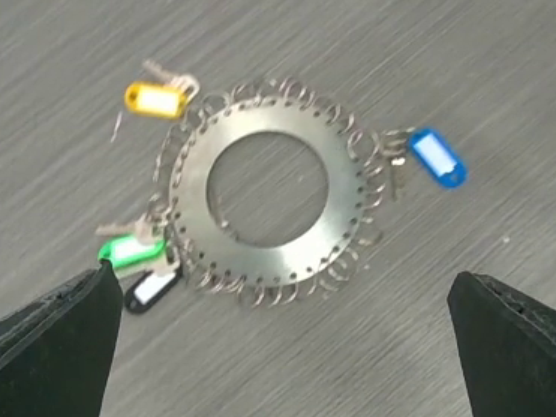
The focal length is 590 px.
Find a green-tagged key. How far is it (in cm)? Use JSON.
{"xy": [126, 251], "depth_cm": 41.3}
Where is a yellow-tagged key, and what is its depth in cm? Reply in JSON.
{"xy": [146, 99], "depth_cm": 44.1}
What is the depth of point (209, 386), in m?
0.389
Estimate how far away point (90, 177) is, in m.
0.436
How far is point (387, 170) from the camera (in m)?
0.415
